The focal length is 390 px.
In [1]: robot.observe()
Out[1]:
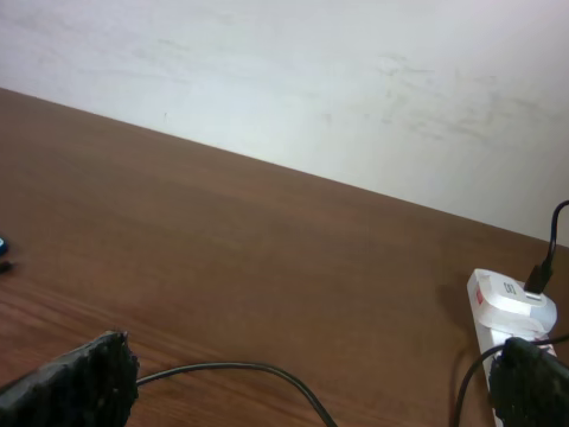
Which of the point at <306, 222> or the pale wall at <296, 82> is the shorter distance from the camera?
The point at <306, 222>.

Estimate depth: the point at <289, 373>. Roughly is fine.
Roughly 299 millimetres.

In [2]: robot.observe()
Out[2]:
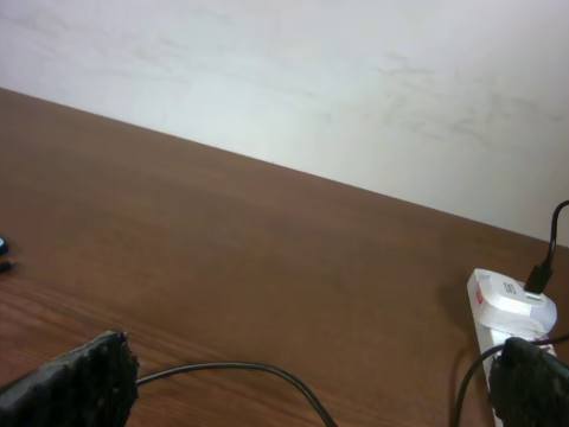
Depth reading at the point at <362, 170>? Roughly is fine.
Roughly 616 millimetres.

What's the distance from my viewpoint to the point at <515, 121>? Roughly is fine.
Roughly 524 millimetres.

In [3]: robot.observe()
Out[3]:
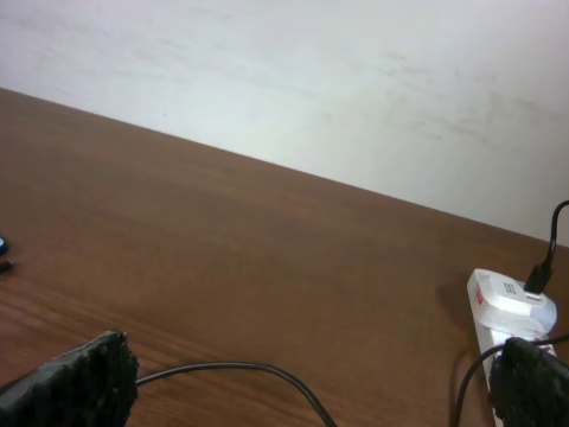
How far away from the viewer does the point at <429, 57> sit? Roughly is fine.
Roughly 520 millimetres.

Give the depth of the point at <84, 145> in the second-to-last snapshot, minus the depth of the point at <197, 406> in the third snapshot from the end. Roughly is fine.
319 millimetres.

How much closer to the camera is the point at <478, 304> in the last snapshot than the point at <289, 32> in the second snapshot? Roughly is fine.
206 millimetres.

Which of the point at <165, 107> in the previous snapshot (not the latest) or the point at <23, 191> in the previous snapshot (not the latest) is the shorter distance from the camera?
The point at <23, 191> in the previous snapshot (not the latest).

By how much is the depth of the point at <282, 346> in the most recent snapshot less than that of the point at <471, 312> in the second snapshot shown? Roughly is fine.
79 millimetres.

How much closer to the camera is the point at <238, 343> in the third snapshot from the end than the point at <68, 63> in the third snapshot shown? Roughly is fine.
352 millimetres.

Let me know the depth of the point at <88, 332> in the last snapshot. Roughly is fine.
Roughly 302 millimetres.

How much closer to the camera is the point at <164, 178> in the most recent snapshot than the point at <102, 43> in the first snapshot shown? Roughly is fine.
99 millimetres.

